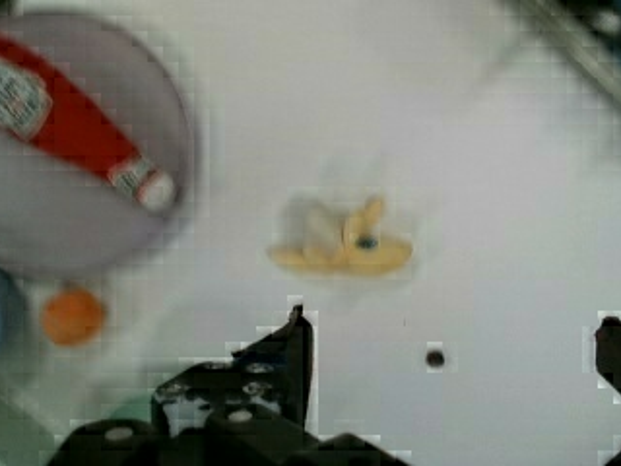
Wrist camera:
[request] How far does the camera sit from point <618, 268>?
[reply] 0.531 meters
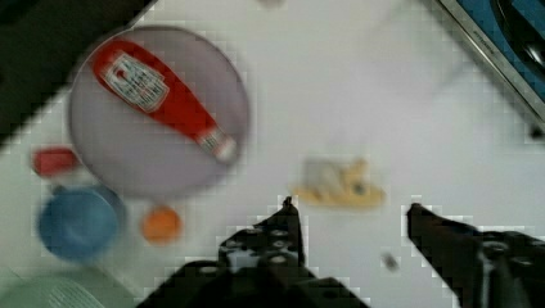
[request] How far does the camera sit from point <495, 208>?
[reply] 0.569 meters
